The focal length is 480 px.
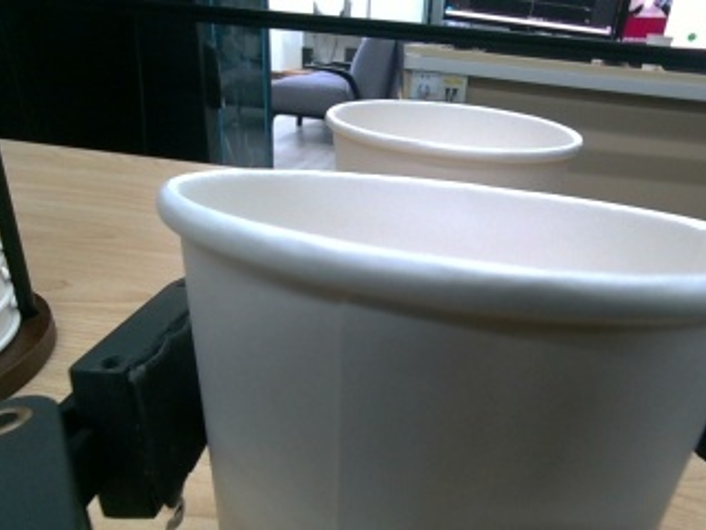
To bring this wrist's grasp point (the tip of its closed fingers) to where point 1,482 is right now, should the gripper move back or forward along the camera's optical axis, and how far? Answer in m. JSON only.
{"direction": "back", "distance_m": 0.057}

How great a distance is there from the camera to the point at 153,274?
0.285m

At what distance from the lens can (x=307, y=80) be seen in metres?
3.184

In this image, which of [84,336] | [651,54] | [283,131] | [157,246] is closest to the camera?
[84,336]

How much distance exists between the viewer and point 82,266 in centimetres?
29.3

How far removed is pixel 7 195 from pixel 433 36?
104.0 cm

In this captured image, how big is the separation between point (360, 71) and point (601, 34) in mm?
1859

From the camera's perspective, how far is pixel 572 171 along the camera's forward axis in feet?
4.783

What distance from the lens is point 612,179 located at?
4.718 ft

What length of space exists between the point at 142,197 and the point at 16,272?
0.198m

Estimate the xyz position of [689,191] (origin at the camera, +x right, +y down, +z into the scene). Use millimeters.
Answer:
(1048, -231, 1394)

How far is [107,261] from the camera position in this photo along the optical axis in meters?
0.298

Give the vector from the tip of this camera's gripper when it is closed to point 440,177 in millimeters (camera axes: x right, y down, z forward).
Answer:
(5, -30, 19)

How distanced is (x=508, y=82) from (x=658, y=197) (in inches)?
23.58

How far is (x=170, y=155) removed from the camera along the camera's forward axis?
1547mm

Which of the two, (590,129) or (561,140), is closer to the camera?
(561,140)

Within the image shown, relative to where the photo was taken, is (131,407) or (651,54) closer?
(131,407)

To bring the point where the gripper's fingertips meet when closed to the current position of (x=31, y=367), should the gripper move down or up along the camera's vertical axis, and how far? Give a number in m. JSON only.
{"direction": "down", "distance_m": 0.035}

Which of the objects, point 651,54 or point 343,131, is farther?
point 651,54

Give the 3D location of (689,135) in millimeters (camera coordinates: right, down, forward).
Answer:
(999, -384, 1328)

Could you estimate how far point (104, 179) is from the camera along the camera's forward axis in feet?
1.437

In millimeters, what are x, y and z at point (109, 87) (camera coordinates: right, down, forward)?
(-679, -499, 1407)

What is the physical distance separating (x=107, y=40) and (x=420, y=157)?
4.978ft

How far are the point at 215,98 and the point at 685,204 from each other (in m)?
1.514

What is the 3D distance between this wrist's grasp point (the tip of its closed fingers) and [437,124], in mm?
116

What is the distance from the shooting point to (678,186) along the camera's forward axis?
1.397 meters

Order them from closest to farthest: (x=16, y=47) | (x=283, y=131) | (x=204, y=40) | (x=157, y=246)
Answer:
(x=157, y=246)
(x=16, y=47)
(x=204, y=40)
(x=283, y=131)
